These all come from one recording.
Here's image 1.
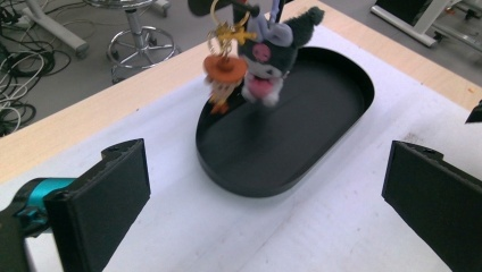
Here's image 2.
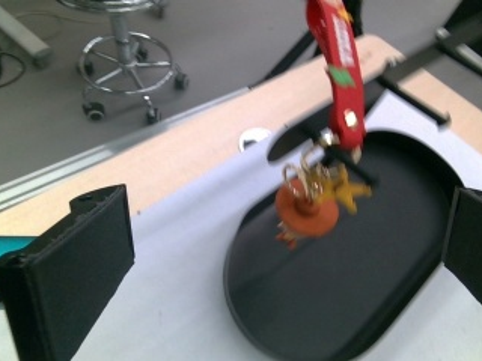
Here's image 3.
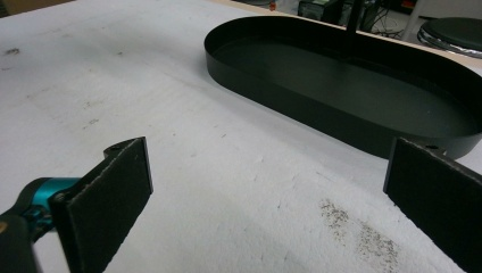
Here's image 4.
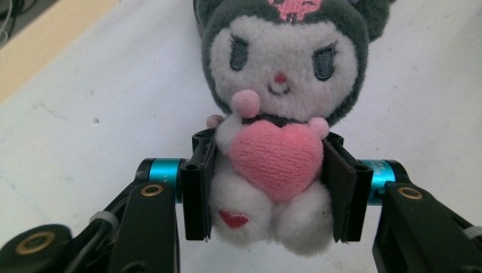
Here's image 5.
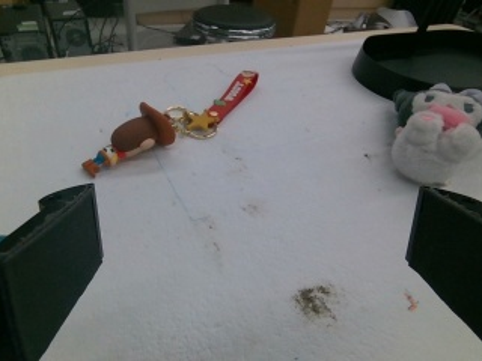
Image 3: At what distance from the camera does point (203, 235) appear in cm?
15.5 centimetres
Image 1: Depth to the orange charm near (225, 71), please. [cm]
23.8 centimetres
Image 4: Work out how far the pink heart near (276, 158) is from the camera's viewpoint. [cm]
6.8 centimetres
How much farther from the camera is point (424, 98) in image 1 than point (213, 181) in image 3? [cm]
22.4 centimetres
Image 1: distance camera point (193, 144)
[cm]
32.0 centimetres
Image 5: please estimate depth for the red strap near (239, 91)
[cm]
33.5 centimetres
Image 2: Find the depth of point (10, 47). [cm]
129.3 centimetres
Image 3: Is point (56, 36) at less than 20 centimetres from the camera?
nope
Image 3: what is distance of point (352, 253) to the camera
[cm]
14.6 centimetres
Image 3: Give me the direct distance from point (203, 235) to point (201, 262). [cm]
1.6 centimetres
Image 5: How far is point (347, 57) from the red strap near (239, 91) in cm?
22.1 centimetres
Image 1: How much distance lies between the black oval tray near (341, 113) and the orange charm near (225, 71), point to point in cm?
21.5 centimetres
